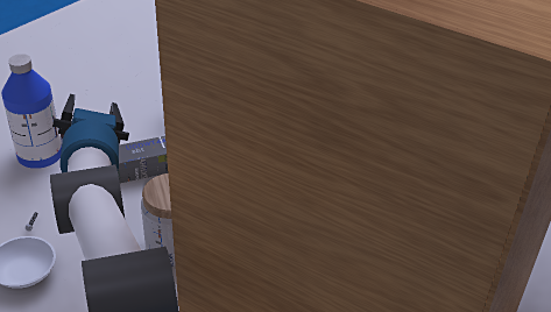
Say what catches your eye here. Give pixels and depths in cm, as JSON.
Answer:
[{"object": "bottle", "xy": [30, 114], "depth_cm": 110.1}, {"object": "bowl", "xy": [21, 261], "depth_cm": 101.6}]

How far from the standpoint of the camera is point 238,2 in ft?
1.894

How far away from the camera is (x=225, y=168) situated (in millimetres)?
689

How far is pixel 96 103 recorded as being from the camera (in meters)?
1.293

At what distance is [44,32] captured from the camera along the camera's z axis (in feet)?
4.782

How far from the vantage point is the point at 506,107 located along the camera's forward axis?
506 mm

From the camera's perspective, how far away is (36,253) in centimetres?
102.3

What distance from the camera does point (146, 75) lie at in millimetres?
1360

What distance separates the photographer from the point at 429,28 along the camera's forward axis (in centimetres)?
50.4
